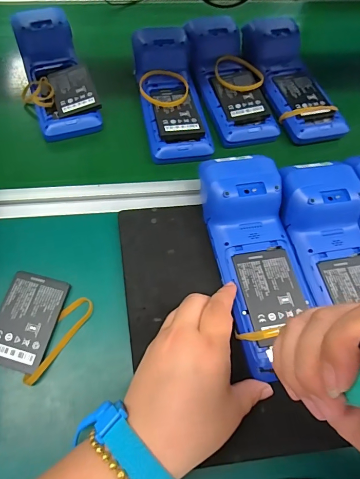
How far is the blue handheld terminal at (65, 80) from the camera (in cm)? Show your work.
Edges: (33, 9), (77, 136)
Physical size: about 19.2 cm
Size in pixels = sqrt((77 - 33)^2 + (136 - 9)^2) = 134 px
Focal length: about 330 px
Depth = focal length * physical size / size in pixels = 330 * 19.2 / 134 = 47.3 cm
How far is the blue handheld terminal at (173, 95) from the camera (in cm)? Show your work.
Edges: (157, 27), (184, 161)
Physical size: about 18.9 cm
Size in pixels = sqrt((184 - 157)^2 + (161 - 27)^2) = 137 px
Depth = focal length * physical size / size in pixels = 330 * 18.9 / 137 = 45.5 cm
